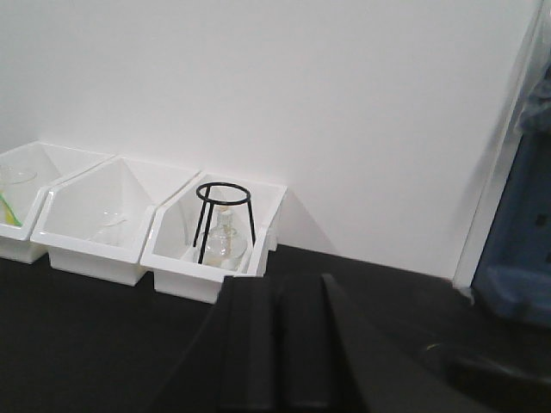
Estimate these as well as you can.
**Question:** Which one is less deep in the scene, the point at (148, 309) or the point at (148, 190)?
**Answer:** The point at (148, 309)

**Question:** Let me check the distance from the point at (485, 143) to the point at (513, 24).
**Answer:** 172 millimetres

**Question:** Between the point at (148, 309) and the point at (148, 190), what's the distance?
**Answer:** 271 millimetres

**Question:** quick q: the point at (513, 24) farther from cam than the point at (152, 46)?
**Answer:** No

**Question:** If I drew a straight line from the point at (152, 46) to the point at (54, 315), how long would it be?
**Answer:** 432 millimetres

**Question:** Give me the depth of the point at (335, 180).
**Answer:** 722 millimetres

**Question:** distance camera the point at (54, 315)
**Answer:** 529 millimetres

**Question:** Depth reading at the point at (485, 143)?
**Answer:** 664 millimetres

